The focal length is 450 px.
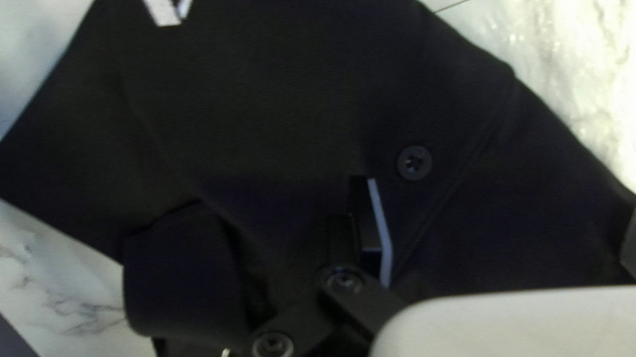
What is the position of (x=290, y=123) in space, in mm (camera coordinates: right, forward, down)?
(-10, 175, -21)

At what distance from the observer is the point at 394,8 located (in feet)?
0.539

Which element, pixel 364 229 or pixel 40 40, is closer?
pixel 364 229

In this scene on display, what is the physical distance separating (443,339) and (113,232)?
0.677 feet

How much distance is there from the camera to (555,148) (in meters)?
0.167

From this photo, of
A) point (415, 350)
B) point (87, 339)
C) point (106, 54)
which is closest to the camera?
point (415, 350)

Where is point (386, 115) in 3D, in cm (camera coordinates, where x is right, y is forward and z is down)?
(2.5, 16.9, -2.3)

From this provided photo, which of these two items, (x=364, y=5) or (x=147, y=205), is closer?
(x=364, y=5)

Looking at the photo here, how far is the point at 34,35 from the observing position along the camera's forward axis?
224 millimetres

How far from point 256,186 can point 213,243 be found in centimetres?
3.9

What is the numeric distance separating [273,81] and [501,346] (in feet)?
0.427

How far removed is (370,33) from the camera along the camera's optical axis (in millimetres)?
166

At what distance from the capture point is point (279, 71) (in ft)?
0.566

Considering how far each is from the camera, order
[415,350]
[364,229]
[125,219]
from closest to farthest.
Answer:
[415,350], [364,229], [125,219]

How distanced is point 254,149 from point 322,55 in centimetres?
4.4

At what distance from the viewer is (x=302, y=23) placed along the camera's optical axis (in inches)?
6.60

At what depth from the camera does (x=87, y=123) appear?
8.49 inches

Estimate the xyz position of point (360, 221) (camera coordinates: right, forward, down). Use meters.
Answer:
(0.011, 0.118, 0.011)

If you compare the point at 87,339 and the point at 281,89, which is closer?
the point at 281,89

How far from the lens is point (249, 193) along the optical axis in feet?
0.601

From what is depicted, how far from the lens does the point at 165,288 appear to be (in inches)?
8.19

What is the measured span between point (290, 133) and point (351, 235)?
0.064m

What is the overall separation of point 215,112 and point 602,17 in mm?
142
